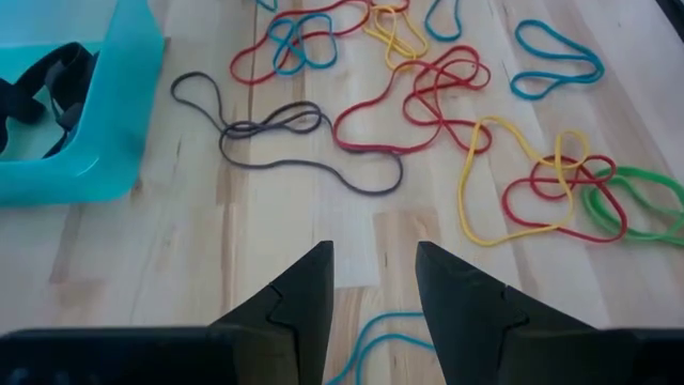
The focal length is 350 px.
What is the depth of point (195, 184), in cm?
25.3
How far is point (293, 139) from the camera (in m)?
0.265
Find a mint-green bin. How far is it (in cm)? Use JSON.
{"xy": [89, 174], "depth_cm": 21.2}
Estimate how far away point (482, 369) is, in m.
0.067
